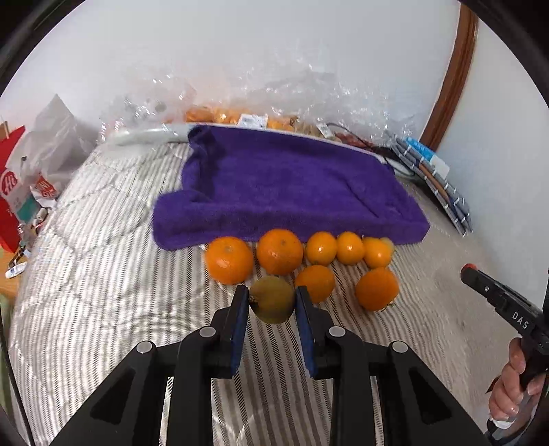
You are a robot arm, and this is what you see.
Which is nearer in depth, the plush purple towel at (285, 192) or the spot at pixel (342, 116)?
plush purple towel at (285, 192)
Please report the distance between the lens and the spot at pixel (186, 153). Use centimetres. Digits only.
30.2
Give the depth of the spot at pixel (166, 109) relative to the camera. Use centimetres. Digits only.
26.2
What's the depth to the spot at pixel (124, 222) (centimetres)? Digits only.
19.1
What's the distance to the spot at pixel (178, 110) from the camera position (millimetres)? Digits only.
289
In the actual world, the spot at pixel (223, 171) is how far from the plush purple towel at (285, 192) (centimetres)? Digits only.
9.1
